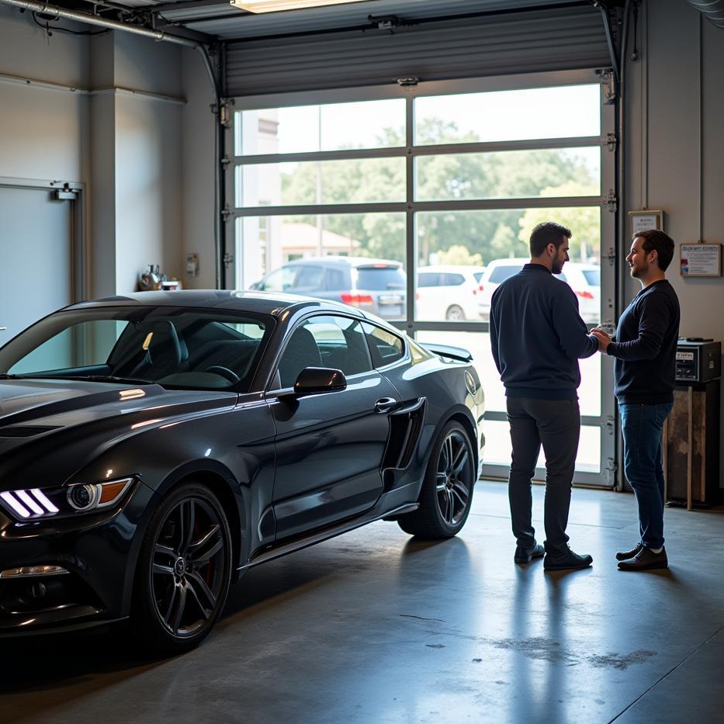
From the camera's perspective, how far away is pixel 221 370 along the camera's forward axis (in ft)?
16.7

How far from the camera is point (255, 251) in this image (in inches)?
402

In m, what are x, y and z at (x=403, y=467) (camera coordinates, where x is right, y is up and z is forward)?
(0.22, -0.56, 6.01)

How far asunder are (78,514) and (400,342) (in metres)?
2.74

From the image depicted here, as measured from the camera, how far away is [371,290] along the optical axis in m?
9.62

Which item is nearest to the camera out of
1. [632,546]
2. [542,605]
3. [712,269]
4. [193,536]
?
[193,536]

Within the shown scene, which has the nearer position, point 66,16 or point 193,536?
point 193,536

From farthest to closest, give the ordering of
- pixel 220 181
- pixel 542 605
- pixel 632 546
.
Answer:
pixel 220 181 > pixel 632 546 > pixel 542 605

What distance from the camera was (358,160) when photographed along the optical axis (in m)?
9.62

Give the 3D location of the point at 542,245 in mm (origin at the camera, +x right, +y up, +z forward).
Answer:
(943, 610, 5900)

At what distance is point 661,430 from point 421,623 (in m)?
1.78

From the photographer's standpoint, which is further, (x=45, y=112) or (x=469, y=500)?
(x=45, y=112)

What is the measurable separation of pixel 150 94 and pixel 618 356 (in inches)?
227

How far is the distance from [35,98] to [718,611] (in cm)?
665

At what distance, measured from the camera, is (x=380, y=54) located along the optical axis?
941 centimetres

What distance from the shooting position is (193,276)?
10.4m

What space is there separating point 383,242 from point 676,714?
6115 mm

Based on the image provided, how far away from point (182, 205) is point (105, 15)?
6.17 feet

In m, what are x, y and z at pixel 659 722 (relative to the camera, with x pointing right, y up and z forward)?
(1.02, -1.23, 3.85)

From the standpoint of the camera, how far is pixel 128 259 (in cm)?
981

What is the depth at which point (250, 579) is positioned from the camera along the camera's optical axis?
5.81 m

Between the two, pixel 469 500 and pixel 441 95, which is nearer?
pixel 469 500

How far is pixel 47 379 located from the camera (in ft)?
17.0
